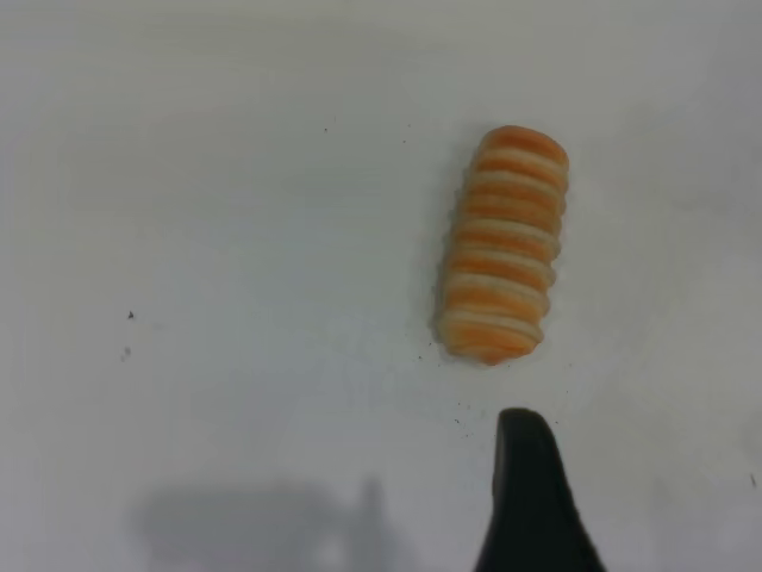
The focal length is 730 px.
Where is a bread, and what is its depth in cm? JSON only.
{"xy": [501, 244], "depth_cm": 41.6}
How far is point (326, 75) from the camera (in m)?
0.474
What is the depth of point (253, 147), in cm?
45.2
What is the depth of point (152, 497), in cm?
38.8
